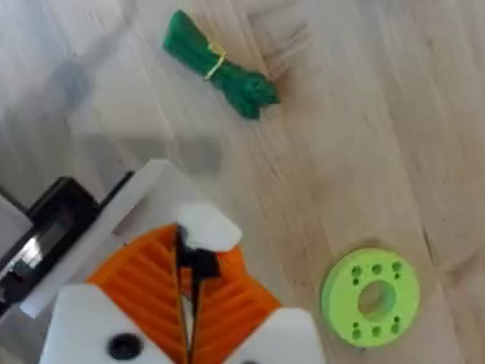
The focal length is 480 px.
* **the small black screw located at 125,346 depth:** 5.5 inches
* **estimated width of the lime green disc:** 3.4 inches
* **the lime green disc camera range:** 16.6 inches
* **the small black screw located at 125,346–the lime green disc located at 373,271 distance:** 13.3 inches
